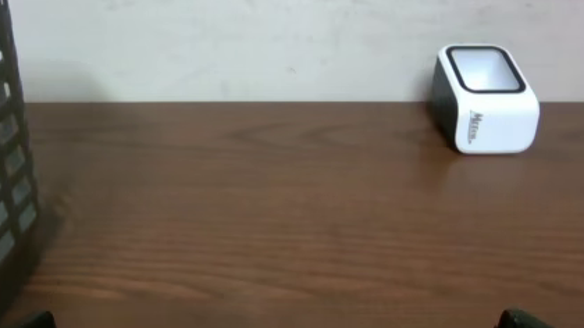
am i right that the spot at pixel (x=150, y=111) is further from camera than the spot at pixel (x=462, y=118)
Write 1 for yes and 0 for no. 1
Give me the range from the camera to the spot at pixel (x=416, y=118). Reply in plain English. Roughly 0.575 meters from the viewpoint.
How far from the camera would you say the spot at pixel (x=184, y=11) is? Reply in plain English. It's roughly 0.541 meters from the lens.
